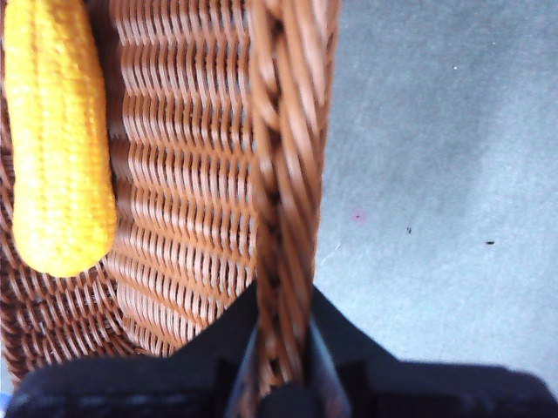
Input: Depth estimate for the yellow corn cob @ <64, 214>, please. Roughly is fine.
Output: 18 centimetres
